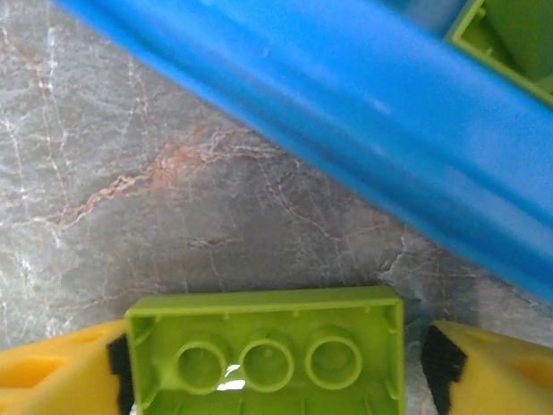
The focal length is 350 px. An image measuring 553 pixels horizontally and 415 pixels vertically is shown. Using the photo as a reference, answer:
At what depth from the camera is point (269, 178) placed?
9.0 cm

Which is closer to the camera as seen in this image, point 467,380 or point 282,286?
point 467,380

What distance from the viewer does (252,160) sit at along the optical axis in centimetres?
9.0

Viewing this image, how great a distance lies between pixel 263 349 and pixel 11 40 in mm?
102

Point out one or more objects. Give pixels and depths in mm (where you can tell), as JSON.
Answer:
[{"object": "blue bin", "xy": [352, 126]}, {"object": "lime green brick", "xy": [267, 345], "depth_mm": 85}]

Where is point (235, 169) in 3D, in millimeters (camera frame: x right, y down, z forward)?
(-11, -10, 91)

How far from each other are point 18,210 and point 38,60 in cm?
4.0

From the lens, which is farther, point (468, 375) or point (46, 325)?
point (46, 325)

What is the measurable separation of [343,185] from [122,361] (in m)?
0.07

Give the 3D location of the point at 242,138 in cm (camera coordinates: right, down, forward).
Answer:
(-0.9, -1.8, 9.0)

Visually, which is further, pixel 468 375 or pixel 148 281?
pixel 148 281

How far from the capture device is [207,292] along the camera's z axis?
0.10 meters

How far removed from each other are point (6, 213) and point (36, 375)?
0.154 ft

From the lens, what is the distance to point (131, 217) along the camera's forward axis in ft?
0.31

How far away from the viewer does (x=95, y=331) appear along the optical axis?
0.08 meters

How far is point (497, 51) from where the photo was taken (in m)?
0.08

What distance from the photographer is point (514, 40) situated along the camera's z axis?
0.233 feet

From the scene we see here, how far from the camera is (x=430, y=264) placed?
0.09 metres
